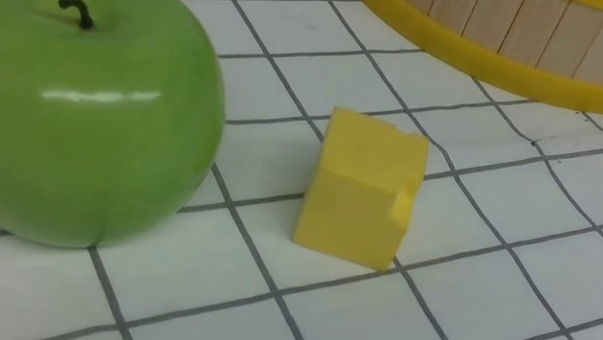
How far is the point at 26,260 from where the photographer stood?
0.252 metres

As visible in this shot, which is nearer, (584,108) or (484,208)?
(484,208)

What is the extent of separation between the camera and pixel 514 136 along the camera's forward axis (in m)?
0.361

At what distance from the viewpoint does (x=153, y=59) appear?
23.1 cm

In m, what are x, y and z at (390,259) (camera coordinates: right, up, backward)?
(0.029, -0.029, -0.280)

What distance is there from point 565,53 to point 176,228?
0.190m

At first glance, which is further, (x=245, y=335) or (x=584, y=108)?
(x=584, y=108)

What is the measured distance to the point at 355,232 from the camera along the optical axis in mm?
276

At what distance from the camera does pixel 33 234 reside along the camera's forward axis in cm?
24.6

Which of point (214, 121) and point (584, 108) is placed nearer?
point (214, 121)

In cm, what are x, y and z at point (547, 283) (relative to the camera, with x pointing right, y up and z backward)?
(8.7, -4.1, -30.0)

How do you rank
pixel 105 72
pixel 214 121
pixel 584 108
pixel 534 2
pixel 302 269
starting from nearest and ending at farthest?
pixel 105 72 → pixel 214 121 → pixel 302 269 → pixel 534 2 → pixel 584 108

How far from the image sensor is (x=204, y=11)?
365 millimetres

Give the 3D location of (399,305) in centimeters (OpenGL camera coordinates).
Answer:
(3.2, -4.4, -27.6)

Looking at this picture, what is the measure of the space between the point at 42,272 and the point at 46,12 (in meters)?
0.072

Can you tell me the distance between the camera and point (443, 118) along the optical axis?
1.172 feet

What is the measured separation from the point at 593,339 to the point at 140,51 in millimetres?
176

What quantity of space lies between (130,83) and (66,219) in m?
0.042

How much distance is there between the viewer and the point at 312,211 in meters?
0.274

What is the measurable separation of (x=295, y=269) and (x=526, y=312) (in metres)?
0.081

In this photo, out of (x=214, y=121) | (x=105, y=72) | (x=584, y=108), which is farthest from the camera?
(x=584, y=108)

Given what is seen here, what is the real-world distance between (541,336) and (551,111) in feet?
0.444

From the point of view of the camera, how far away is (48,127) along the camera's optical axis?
8.69 inches
